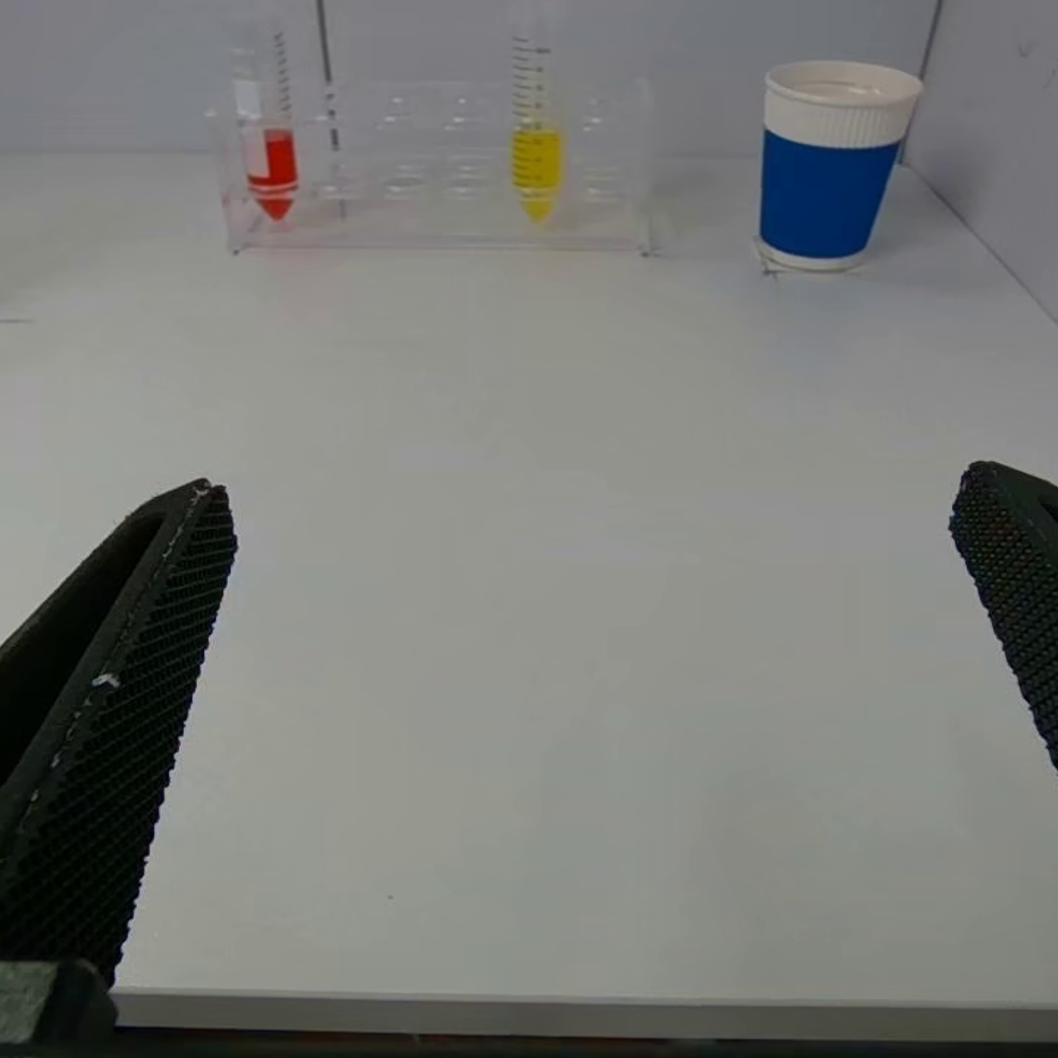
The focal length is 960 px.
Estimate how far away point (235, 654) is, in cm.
29.5
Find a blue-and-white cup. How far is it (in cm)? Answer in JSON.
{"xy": [842, 105], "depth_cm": 45.5}
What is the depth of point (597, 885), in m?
0.234
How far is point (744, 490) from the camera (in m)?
0.363
